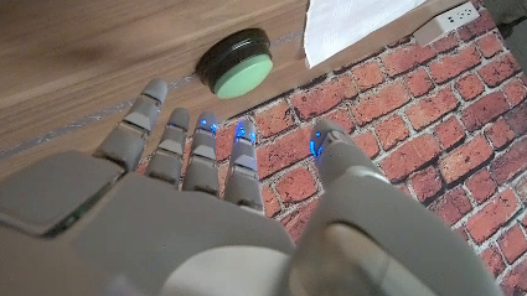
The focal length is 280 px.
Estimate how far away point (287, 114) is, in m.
0.62
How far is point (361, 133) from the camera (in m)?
0.64
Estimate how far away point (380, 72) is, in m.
0.70
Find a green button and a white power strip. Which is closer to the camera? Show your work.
Green button: pixel (238, 69), depth ≈ 27.7 cm
White power strip: pixel (449, 19), depth ≈ 68.2 cm
Depths: 27.7 < 68.2
Closer: green button
